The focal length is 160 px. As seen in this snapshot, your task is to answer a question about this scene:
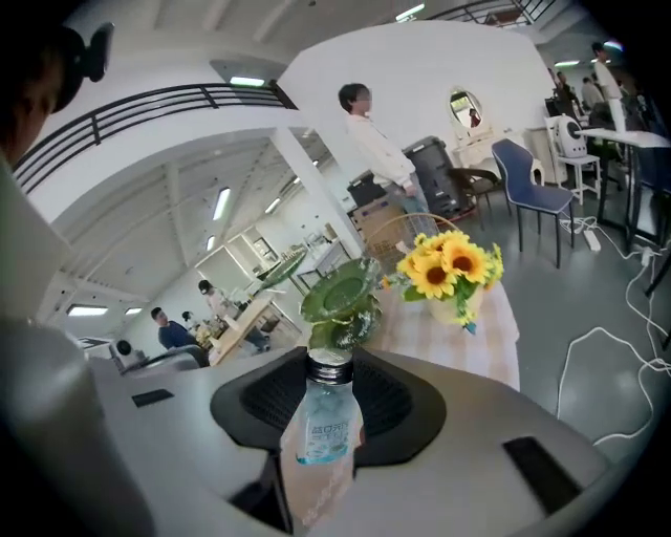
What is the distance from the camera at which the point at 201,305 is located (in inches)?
184.76

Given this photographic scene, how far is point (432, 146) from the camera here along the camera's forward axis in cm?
132.5

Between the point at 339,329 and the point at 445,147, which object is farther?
the point at 445,147

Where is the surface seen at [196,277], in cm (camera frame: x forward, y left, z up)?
(469.7, 489.6, -28.8)

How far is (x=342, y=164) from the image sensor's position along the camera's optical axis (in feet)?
8.395

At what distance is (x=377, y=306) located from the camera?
410 mm

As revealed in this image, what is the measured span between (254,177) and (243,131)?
181.5cm

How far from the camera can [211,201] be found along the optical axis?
275.0 centimetres

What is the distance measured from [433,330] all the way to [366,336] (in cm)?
15.8

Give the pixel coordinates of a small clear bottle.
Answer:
[327,420]

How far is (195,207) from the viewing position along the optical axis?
2409mm

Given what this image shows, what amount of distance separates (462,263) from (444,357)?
179mm

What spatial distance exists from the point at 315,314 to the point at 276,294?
4.901 metres

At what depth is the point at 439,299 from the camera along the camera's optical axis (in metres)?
0.256

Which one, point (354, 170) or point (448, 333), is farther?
point (354, 170)

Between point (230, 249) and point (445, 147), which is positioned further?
point (230, 249)

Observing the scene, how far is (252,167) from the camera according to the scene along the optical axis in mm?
2786

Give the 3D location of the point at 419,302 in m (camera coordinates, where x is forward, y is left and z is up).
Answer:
(0.388, -0.233, -0.089)
